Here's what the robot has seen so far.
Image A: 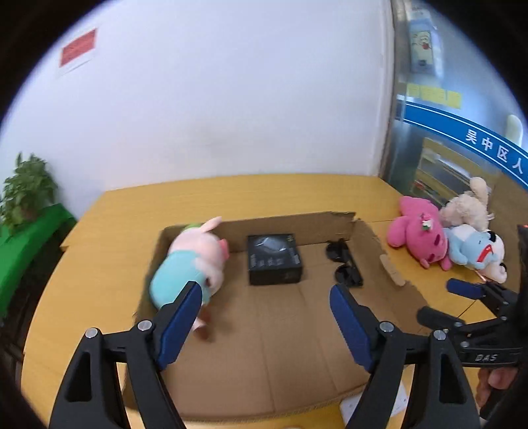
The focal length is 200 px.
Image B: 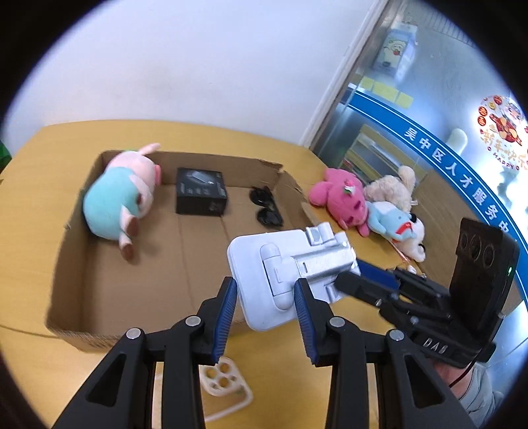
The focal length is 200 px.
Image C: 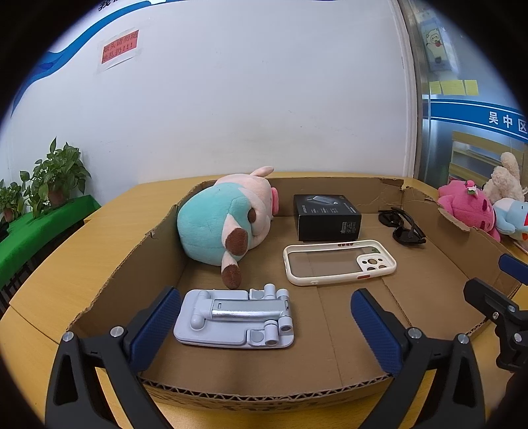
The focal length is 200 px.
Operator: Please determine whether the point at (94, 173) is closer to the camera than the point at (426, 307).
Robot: no
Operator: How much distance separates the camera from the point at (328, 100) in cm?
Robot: Its depth is about 68.8 cm.
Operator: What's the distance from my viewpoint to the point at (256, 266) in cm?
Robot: The camera is 25.9 cm from the point at (256, 266).
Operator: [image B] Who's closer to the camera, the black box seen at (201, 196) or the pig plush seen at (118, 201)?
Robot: Pretty sure it's the pig plush.
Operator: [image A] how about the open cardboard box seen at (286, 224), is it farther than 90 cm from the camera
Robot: no
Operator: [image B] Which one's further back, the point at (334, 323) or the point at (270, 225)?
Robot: The point at (270, 225).
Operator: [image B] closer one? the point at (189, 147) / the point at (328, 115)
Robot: That would be the point at (189, 147).
